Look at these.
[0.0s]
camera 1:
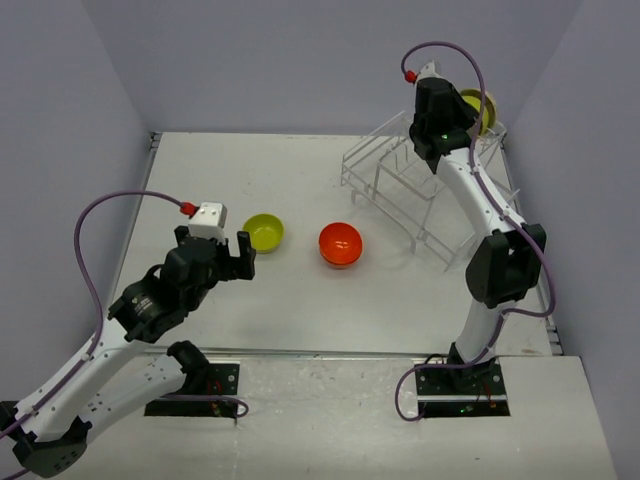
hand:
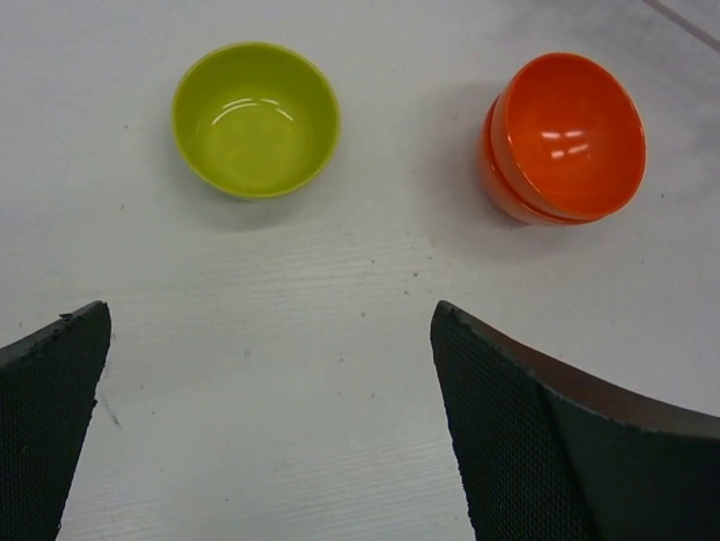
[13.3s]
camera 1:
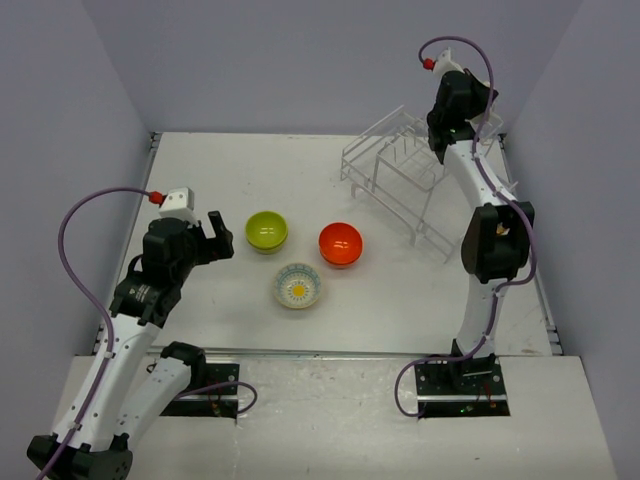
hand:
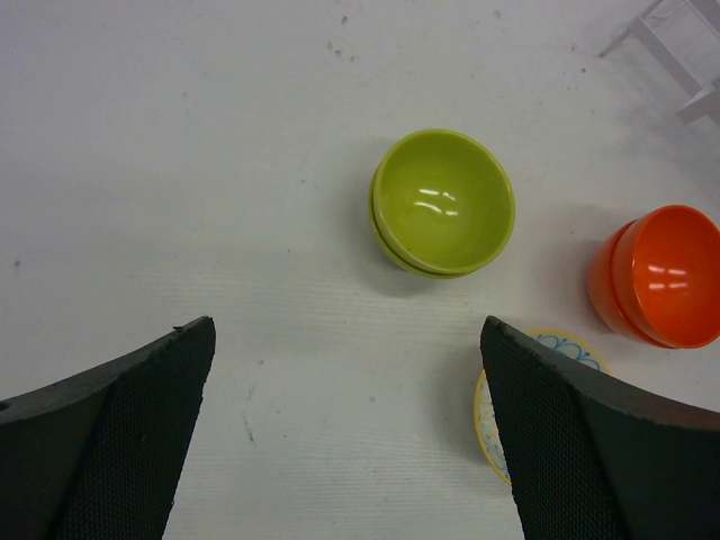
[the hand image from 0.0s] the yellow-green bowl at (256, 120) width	113mm
